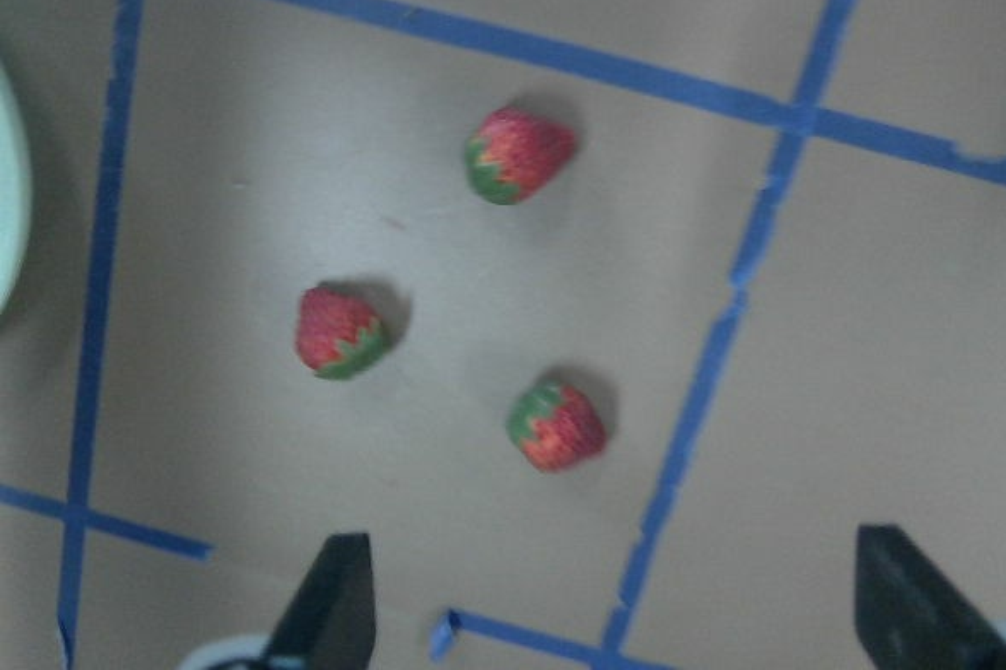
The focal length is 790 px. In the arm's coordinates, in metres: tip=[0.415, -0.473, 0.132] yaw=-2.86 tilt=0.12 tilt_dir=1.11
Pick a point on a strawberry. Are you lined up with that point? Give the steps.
Strawberry: at (518, 149)
Spot straight below the gripper: (616, 344)
Error right in the image ≈ -0.031 m
Error up in the image ≈ 0.074 m
Image right, in the arm's axes = (cos(yaw), sin(yaw)) = (cos(-2.86), sin(-2.86)) = (-0.961, -0.278)
Image up, in the arm's axes = (-sin(yaw), cos(yaw)) = (0.278, -0.961)
Move = error right * image right + error up * image up = -0.031 * (-0.961, -0.278) + 0.074 * (0.278, -0.961) = (0.050, -0.062) m
New position = tip + move = (0.415, -0.473) + (0.050, -0.062) = (0.465, -0.535) m
Distance to move = sqrt(0.050^2 + (-0.062)^2) = 0.080 m
Lined up (within 0.02 m)? 0.080 >= 0.02, so no
